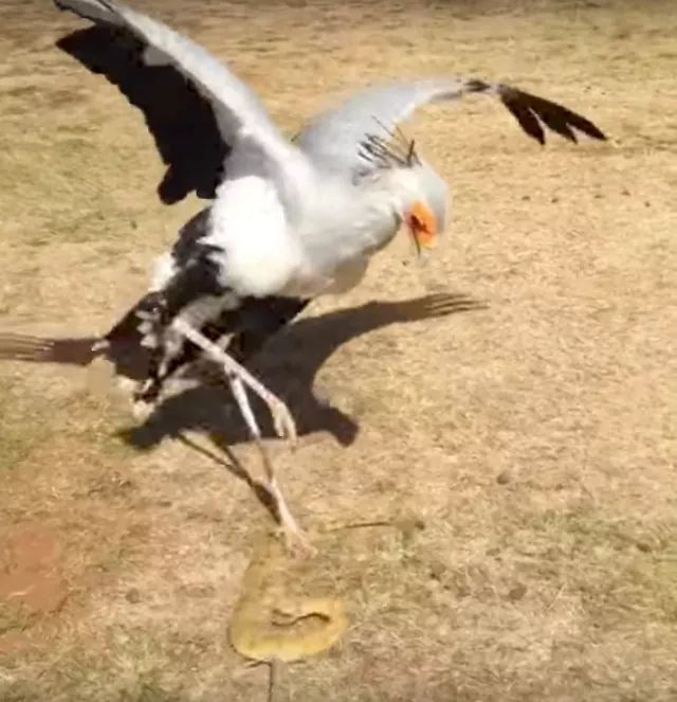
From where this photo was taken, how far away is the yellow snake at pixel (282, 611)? approx. 3.80 meters
